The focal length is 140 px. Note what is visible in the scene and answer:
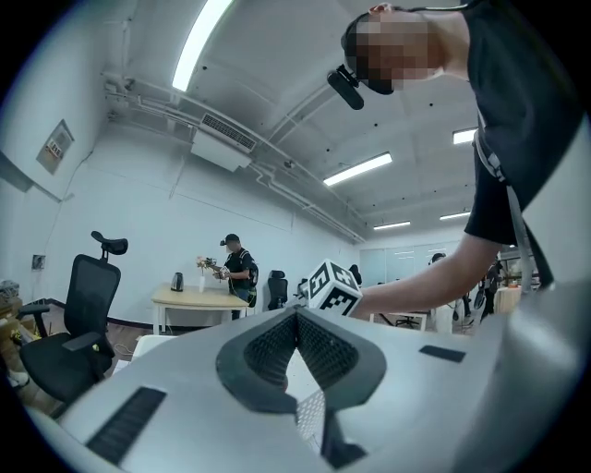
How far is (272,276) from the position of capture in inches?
112.60

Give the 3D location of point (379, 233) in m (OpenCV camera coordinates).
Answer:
(3.564, -0.199, 5.350)

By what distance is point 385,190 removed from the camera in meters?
3.694

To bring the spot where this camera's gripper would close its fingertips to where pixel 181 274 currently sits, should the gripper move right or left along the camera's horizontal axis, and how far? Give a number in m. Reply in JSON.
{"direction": "left", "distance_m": 1.381}

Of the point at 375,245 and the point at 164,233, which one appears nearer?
the point at 164,233

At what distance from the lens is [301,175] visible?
10.445 ft

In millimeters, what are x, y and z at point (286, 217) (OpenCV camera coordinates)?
(-205, -508, 3440)

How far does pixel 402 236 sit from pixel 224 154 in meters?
6.110

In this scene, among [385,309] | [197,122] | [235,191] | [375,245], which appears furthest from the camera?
[375,245]

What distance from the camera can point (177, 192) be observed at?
6.020 ft

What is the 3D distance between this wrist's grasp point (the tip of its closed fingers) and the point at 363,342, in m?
0.061

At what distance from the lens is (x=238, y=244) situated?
2039 millimetres

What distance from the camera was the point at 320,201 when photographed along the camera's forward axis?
401.8 cm

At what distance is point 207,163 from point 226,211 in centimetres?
99.2

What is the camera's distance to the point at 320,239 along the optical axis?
4.259 metres

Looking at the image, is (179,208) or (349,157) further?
(349,157)

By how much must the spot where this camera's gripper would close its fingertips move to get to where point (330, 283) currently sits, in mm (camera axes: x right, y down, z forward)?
(44, 13, 87)

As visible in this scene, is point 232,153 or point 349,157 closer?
point 232,153

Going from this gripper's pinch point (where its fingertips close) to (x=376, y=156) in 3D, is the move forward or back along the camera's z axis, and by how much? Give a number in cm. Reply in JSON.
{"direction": "forward", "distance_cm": 162.3}

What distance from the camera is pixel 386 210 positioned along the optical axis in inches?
173.79

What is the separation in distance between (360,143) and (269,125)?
179.5cm

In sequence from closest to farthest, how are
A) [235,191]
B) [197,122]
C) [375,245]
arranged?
1. [197,122]
2. [235,191]
3. [375,245]

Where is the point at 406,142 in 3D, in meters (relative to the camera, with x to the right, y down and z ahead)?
(2.236, -1.911, 2.035)

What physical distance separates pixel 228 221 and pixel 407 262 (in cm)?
574.7

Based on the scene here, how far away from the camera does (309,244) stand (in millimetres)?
3890

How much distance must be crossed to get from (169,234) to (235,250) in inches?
43.14

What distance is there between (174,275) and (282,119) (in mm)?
2705
